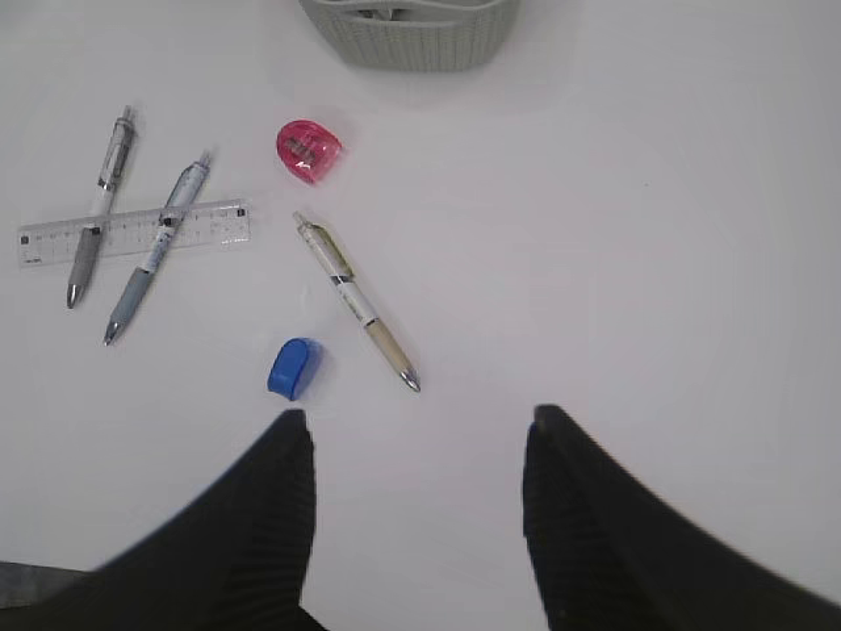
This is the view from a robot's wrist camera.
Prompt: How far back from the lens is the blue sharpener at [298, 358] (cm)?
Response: 39.5 cm.

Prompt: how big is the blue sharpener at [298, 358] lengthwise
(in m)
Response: 0.038 m.

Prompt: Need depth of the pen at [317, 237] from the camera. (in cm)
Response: 43.7 cm.

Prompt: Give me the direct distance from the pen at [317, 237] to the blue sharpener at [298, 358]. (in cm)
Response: 8.8 cm.

